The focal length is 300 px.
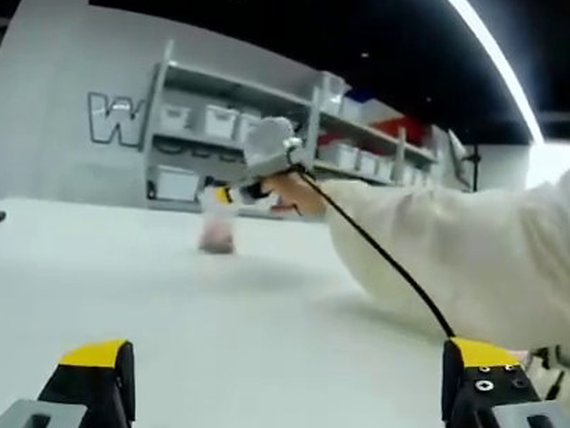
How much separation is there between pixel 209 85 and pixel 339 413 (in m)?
2.751

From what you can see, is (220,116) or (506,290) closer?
(506,290)

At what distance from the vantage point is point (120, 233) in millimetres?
555

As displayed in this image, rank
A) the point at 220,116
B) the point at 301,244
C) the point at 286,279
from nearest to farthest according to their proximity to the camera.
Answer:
the point at 286,279
the point at 301,244
the point at 220,116

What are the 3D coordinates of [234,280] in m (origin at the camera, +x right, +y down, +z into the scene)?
(-0.066, 0.088, 0.381)

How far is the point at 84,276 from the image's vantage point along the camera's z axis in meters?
0.279

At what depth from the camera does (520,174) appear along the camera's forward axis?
12.007 ft

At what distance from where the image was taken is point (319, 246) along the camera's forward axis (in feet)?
2.535

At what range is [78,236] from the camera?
45.8cm

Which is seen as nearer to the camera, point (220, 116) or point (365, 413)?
point (365, 413)

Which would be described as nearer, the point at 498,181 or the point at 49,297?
the point at 49,297

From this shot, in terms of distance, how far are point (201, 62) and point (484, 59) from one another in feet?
10.767

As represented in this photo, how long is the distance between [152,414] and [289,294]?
25.0cm

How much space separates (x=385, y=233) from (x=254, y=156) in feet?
0.713

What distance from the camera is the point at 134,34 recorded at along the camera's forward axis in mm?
2278

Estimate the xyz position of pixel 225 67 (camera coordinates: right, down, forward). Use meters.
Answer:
(-0.660, -1.606, 2.926)

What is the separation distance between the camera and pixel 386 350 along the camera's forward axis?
0.224 meters

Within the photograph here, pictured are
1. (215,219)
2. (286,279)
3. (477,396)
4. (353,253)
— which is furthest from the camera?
(215,219)

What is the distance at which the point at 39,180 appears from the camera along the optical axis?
1.918m

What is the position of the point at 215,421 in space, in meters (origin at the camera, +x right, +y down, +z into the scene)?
(-0.036, 0.107, 0.122)

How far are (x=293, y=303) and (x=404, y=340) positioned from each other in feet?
0.439

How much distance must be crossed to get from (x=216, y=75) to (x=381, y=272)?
2379 mm

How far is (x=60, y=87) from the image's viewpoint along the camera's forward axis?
1.925m
